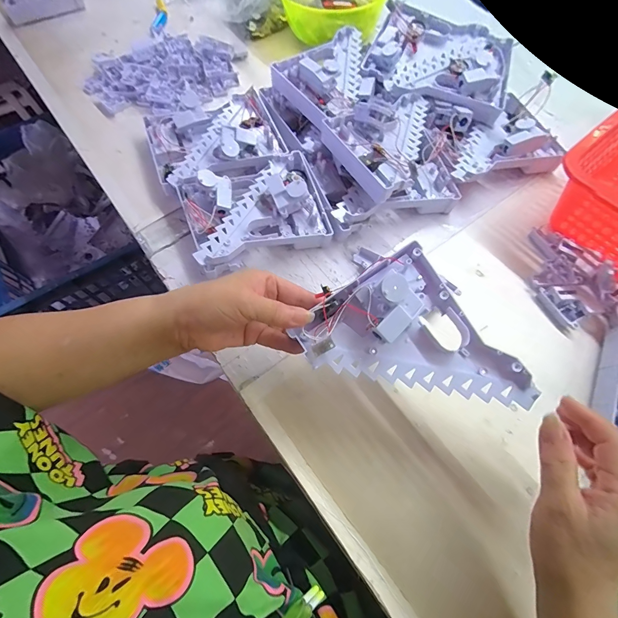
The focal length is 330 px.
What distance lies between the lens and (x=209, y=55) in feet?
1.810

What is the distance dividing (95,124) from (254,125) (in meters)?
0.268

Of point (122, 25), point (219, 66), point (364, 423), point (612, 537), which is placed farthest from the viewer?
point (122, 25)

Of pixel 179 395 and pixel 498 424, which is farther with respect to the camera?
pixel 179 395

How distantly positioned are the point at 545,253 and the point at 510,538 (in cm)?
31.0

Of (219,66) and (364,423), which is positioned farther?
(219,66)

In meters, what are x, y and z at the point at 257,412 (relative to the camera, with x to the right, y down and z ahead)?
(-0.052, 0.106, 0.336)

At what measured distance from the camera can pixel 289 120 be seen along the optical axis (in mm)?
485

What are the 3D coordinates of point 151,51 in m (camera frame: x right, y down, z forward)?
(-0.256, -0.416, 0.549)

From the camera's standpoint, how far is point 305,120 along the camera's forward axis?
48.1 centimetres

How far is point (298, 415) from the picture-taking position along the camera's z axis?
0.334 metres

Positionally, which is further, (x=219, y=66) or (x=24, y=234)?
(x=24, y=234)

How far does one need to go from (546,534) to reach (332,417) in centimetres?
17.7

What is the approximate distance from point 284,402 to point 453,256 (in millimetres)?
266

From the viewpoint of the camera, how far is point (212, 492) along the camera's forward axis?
25.3cm

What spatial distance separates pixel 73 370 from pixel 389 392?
0.282 m

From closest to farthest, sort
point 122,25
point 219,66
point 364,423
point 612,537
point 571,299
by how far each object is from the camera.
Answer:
point 612,537 → point 364,423 → point 571,299 → point 219,66 → point 122,25

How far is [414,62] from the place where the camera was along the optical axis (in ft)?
1.633

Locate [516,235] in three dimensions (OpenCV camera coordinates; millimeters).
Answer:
(259, -91, 422)

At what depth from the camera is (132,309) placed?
263 mm

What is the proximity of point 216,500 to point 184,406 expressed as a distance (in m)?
0.890

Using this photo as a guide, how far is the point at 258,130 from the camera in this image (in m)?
0.475

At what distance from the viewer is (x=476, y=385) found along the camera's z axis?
0.268m
